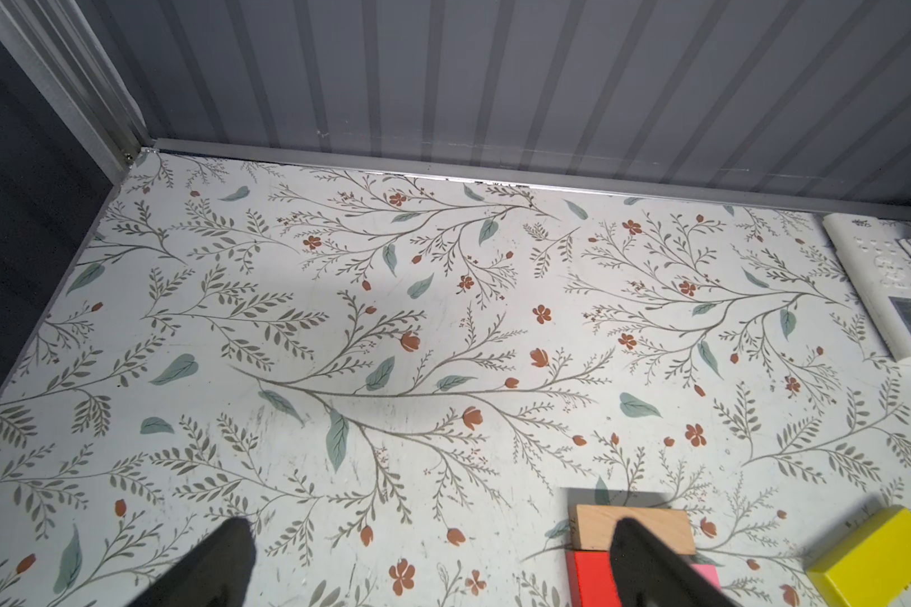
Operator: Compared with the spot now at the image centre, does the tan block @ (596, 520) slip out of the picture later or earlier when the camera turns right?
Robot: later
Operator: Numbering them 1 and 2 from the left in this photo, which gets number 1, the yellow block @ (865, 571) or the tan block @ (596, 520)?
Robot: the tan block
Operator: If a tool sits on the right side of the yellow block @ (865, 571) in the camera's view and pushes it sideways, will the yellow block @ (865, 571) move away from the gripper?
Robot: no
